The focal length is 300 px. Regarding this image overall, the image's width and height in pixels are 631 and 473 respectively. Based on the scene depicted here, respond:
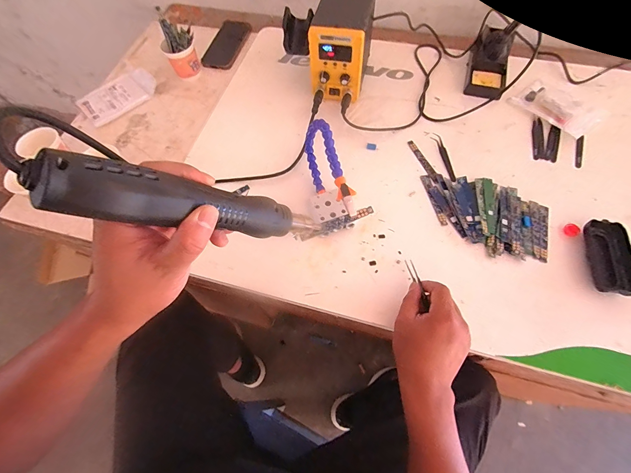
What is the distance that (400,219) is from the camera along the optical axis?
19.66 inches

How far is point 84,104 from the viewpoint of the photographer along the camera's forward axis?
0.65 metres

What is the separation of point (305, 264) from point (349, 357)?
675 mm

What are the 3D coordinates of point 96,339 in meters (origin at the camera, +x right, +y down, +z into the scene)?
(-0.173, 0.082, 0.239)

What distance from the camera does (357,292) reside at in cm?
44.6

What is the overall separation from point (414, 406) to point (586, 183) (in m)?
0.47

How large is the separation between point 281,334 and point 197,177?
2.931 ft

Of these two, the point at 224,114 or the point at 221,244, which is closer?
the point at 221,244

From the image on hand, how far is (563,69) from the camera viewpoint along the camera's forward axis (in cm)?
61.5

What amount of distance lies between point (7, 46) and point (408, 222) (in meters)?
1.70

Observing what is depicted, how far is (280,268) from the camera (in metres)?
0.47

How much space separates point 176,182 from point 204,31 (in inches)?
29.20

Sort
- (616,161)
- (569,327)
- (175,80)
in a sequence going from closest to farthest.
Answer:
(569,327) → (616,161) → (175,80)

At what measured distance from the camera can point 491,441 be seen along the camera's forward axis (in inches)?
36.03

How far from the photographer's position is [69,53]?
1104 mm

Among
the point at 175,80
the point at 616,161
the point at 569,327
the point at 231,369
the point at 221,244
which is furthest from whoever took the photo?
the point at 231,369

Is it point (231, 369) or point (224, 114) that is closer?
point (224, 114)

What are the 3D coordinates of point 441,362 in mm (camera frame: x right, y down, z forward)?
(142, 142, 343)

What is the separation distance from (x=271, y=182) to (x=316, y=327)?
666 mm

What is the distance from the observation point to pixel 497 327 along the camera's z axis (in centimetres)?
41.1

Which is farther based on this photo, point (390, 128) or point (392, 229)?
point (390, 128)

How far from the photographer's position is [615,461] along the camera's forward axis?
34.93 inches

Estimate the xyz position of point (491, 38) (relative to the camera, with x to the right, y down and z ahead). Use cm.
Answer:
(34.0, -38.3, 58.8)
